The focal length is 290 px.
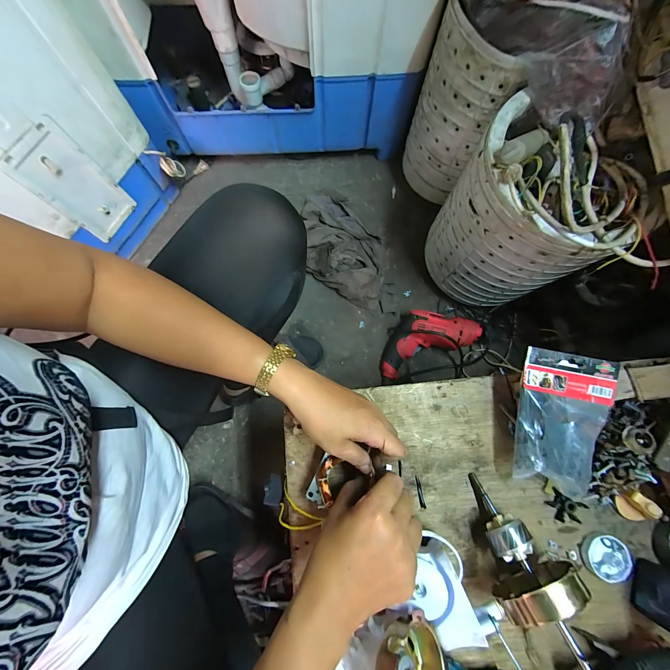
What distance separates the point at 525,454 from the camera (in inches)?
12.91

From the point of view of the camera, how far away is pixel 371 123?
73.1cm

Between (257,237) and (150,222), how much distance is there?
643 millimetres

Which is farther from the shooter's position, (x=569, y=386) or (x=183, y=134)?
(x=183, y=134)

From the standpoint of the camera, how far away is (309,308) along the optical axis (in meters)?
0.75

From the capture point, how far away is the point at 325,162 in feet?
2.82

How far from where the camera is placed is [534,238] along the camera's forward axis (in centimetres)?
42.1

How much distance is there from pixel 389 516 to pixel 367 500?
0.070 ft

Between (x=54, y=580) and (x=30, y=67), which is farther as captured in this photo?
(x=30, y=67)

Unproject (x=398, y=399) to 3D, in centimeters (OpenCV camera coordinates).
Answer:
(8.2, 8.2, 37.8)

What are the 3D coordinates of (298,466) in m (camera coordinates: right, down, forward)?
(-0.045, 0.160, 0.359)

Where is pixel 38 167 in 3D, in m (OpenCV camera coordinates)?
(-0.487, -0.276, 0.485)

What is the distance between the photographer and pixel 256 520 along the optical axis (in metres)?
0.61

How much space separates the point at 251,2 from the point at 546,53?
522 millimetres

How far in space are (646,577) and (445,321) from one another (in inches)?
18.74

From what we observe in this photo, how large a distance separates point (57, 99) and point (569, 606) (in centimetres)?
91.4

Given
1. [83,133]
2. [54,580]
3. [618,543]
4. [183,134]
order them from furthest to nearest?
1. [183,134]
2. [83,133]
3. [618,543]
4. [54,580]

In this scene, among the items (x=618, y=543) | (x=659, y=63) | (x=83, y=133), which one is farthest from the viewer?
(x=83, y=133)

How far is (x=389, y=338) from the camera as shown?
727 mm

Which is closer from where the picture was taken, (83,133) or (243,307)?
(243,307)

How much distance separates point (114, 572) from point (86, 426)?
0.18 m

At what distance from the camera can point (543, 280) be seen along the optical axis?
532 millimetres

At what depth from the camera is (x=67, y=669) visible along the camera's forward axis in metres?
0.30
